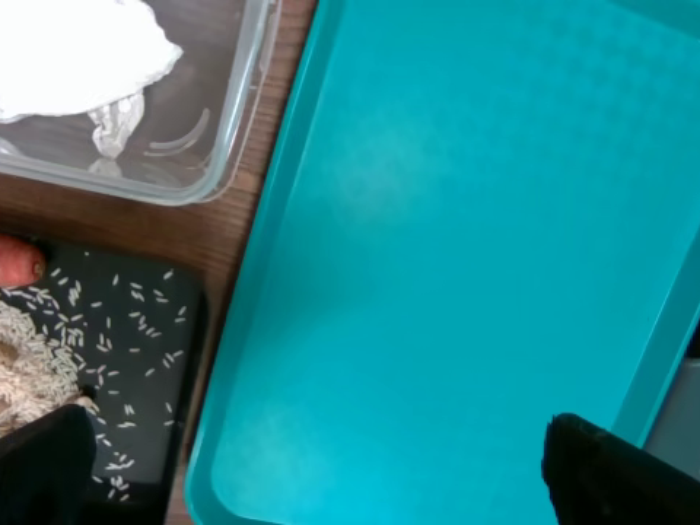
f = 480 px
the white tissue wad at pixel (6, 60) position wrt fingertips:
14.7 cm to the left, 6.1 cm up, 16.8 cm forward
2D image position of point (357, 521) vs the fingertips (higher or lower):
lower
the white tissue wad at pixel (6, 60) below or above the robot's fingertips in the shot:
above
